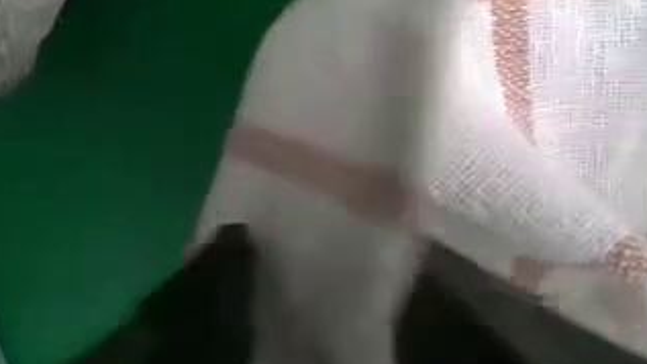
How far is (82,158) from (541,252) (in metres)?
0.09

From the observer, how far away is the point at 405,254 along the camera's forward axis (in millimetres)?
99

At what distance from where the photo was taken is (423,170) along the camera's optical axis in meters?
0.10

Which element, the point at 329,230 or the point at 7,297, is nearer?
the point at 329,230

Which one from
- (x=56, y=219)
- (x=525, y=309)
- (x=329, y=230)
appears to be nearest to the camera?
(x=525, y=309)

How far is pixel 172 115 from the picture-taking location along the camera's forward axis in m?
0.12

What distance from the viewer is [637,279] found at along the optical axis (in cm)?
11.9

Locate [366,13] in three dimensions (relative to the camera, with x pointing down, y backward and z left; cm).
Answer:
(-2.5, -9.7, -0.6)

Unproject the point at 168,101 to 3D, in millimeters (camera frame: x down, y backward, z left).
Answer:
(-15, -123, 30)

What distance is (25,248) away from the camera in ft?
0.46

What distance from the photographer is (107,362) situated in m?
0.06

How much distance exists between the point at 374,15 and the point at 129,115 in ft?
0.17

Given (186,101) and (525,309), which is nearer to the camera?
(525,309)

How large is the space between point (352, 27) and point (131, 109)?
1.93 inches

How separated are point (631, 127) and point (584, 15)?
0.02 m

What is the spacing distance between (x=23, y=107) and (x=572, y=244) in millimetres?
101

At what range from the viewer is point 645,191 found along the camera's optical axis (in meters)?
0.12

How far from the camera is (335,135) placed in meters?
0.10

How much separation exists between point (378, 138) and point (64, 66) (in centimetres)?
6.0

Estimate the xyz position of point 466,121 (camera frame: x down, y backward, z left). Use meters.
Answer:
(-0.009, -0.103, -0.021)

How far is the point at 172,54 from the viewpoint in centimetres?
11.8

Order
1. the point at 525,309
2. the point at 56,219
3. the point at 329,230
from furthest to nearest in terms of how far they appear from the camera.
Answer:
the point at 56,219 → the point at 329,230 → the point at 525,309

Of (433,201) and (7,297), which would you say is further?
(7,297)
